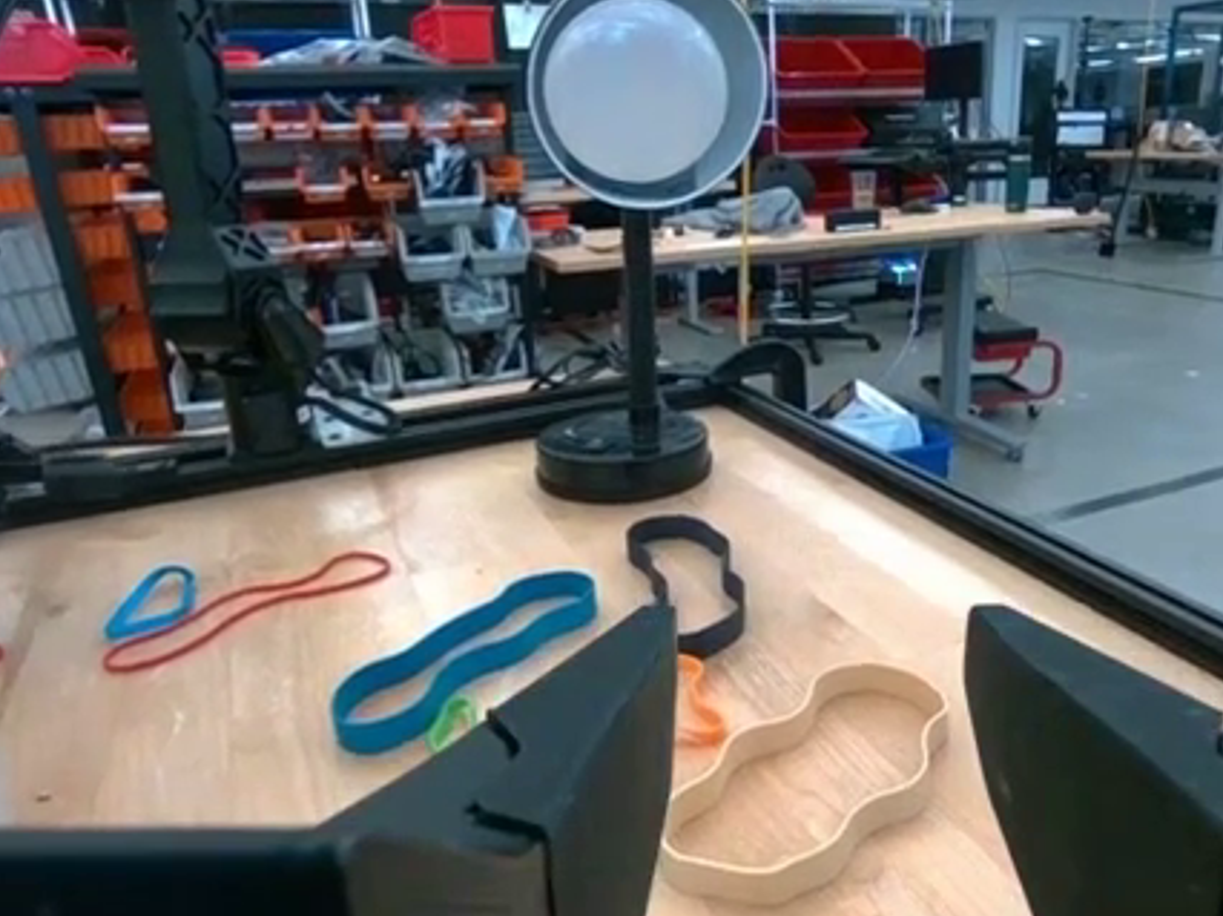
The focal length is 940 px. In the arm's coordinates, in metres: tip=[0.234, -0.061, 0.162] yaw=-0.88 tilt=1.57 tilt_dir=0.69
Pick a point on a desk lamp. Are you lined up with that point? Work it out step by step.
Desk lamp: at (638, 133)
Going straight down, the gripper lands: below the image
Error right in the image ≈ -0.057 m
Error up in the image ≈ 0.426 m
Image right, in the arm's axes = (cos(yaw), sin(yaw)) = (cos(-0.88), sin(-0.88)) = (0.637, -0.771)
Image up, in the arm's axes = (-sin(yaw), cos(yaw)) = (0.771, 0.637)
Move = error right × image right + error up × image up = -0.057 × (0.637, -0.771) + 0.426 × (0.771, 0.637) = (0.292, 0.315) m
Goal = tip + move = (0.234, -0.061) + (0.292, 0.315) = (0.526, 0.254) m
Distance to move = √(0.292² + 0.315²) = 0.430 m
Lined up (within 0.02 m)? 0.430 ≥ 0.02, so no
